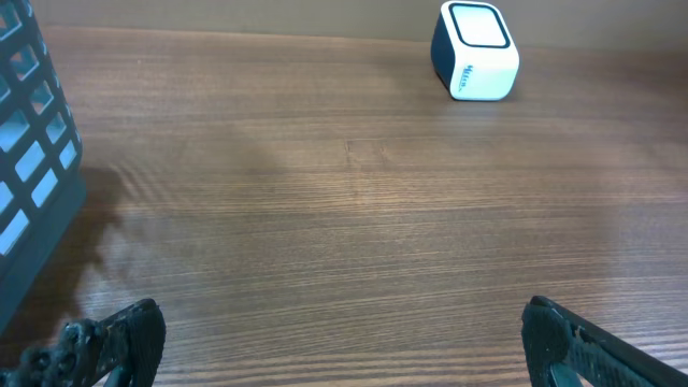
Q1. The small white scanner — how far ahead of the fingertips along the approach axis? I need it in centimeters. A rough figure will do. Number only.
A1. 39

Q2. In the gripper's own frame, what is the left/right and up/down move toward the small white scanner? I need it in centimeters. A rough figure will do.
A2. 16 to the right and 4 up

